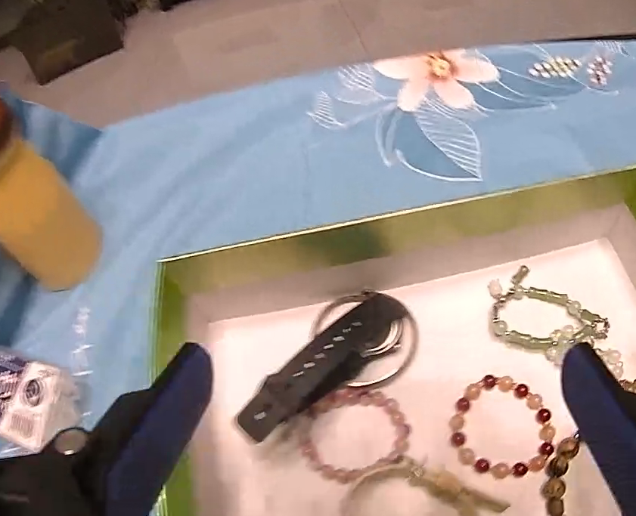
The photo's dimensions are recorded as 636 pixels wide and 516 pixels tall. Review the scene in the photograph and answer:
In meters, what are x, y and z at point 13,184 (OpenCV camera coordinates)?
(-0.199, -0.041, 0.251)

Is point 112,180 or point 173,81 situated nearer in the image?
point 112,180

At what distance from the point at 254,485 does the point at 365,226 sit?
0.150 metres

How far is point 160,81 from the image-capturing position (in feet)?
4.047

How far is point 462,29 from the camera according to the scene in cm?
119.3

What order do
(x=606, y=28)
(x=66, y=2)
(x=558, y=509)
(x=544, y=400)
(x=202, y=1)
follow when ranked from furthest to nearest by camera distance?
1. (x=202, y=1)
2. (x=66, y=2)
3. (x=606, y=28)
4. (x=544, y=400)
5. (x=558, y=509)

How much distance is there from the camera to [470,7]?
1260 mm

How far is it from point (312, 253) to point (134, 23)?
1681 millimetres

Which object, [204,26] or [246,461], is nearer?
[246,461]

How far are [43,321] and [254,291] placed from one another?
0.181 m

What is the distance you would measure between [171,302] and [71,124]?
9.51 inches

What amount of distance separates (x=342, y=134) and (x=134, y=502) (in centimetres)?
32.4

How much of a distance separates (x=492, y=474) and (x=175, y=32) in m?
1.571

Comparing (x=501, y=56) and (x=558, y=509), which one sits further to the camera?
(x=501, y=56)

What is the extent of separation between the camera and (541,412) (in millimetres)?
217

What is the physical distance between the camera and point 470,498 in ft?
0.638

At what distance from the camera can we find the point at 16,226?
0.872ft

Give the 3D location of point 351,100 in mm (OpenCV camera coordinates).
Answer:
(26, -134, 378)

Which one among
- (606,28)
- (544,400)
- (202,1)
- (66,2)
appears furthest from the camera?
(202,1)

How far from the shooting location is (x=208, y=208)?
33.5 centimetres

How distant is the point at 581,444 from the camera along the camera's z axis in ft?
0.672

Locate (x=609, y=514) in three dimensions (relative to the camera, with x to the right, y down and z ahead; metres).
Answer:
(0.144, 0.139, 0.180)

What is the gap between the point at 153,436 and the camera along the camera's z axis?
0.086 meters
